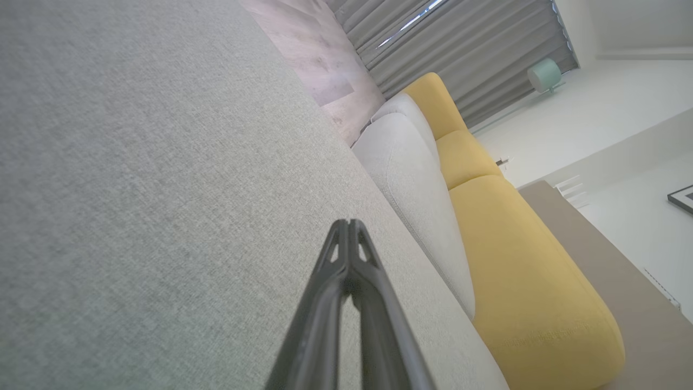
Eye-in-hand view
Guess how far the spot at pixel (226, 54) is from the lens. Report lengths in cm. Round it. Approximately 25 centimetres.
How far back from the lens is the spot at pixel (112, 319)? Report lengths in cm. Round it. Looks like 11 centimetres.
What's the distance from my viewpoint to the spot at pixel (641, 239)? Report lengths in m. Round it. The camera is 1.25 metres from the spot at pixel (641, 239).
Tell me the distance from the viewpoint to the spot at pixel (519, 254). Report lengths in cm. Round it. 95 centimetres, roughly.
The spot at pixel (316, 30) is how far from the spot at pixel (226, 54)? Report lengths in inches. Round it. Around 90 inches, point to point.
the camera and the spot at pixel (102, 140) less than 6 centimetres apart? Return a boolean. False
